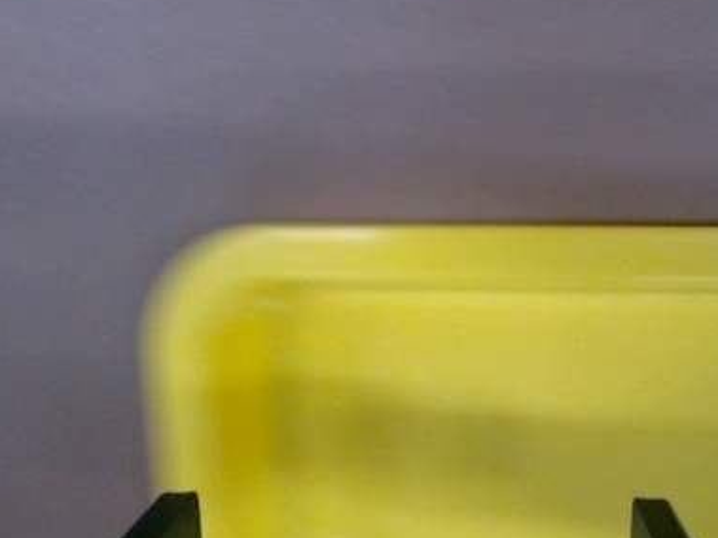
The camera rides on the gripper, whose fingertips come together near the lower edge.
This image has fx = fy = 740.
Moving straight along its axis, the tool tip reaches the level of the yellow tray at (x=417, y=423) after 61 millimeters.
